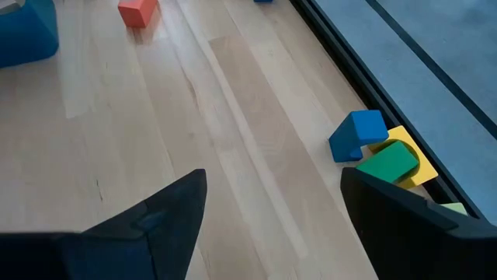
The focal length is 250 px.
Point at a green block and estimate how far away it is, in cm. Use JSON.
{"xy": [388, 164], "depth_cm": 24.6}
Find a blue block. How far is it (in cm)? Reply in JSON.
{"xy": [357, 134], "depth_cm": 22.7}
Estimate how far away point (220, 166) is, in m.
0.27
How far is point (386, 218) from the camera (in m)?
0.08
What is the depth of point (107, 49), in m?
0.33
